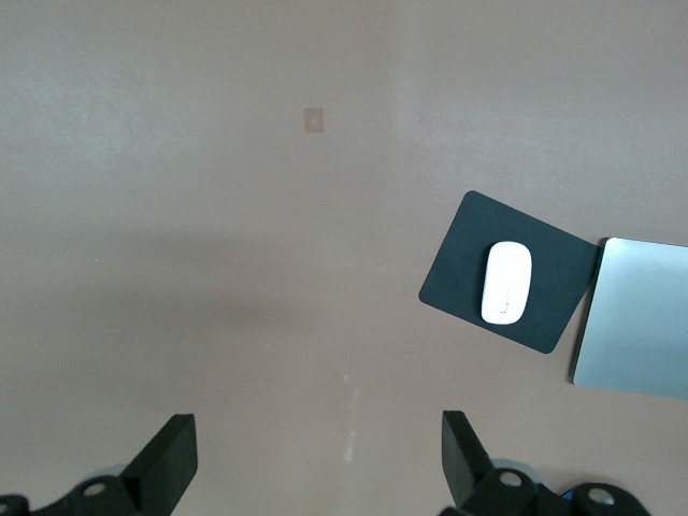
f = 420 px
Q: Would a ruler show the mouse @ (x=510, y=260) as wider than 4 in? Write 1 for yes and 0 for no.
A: 0
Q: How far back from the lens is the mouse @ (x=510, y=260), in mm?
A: 537
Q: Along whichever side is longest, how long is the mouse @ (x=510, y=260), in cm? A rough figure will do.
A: 11
